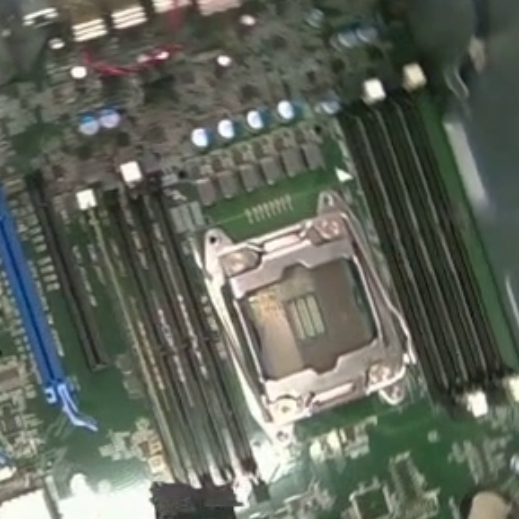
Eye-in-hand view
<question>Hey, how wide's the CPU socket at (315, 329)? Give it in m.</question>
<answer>roughly 0.077 m</answer>
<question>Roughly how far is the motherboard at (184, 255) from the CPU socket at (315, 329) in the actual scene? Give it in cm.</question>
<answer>roughly 6.8 cm</answer>
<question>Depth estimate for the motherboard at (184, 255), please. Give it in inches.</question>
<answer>roughly 12.5 in</answer>
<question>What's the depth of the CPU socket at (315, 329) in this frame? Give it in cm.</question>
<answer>roughly 32.1 cm</answer>
